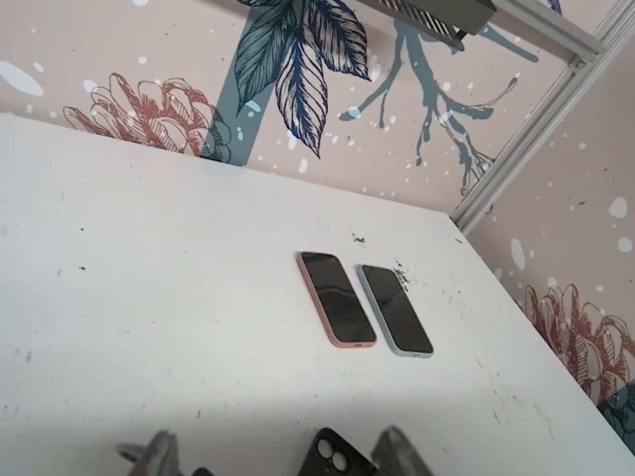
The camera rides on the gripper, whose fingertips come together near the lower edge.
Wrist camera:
<question>distance gripper fingertips→the black phone case near (331, 466)?
(A) 21.3 centimeters
(B) 38.6 centimeters</question>
<answer>(B)</answer>
